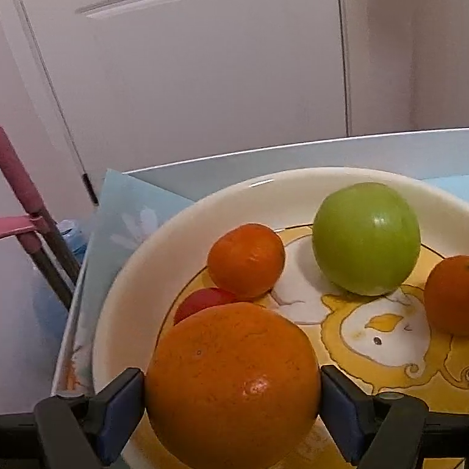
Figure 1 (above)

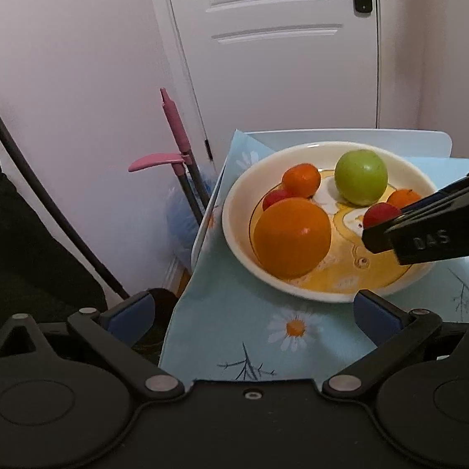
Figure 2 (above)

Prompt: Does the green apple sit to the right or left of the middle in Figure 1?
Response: right

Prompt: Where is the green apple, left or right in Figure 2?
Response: right

